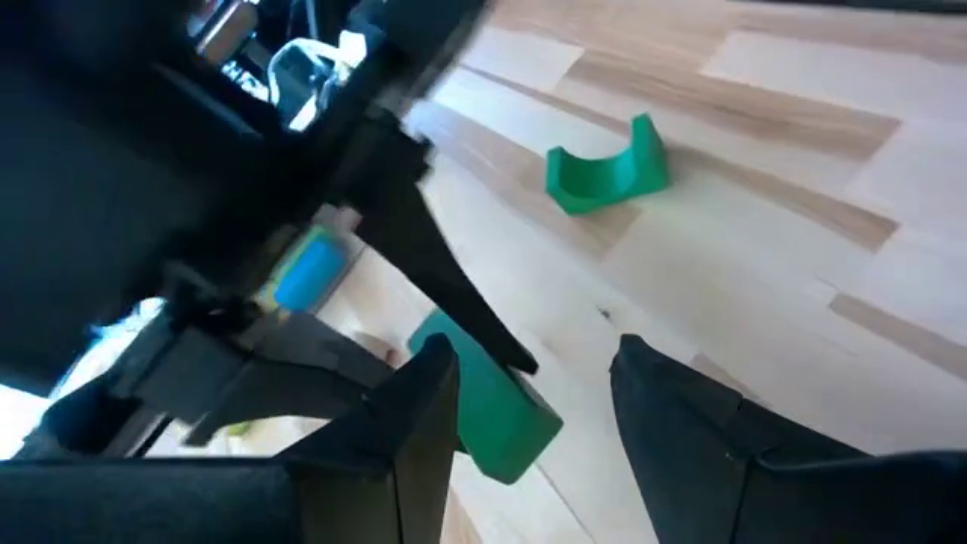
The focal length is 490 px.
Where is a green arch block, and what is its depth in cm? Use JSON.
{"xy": [590, 183], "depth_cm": 27.9}
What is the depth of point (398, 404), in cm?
7.2
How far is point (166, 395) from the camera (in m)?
0.119
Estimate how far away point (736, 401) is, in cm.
7.3
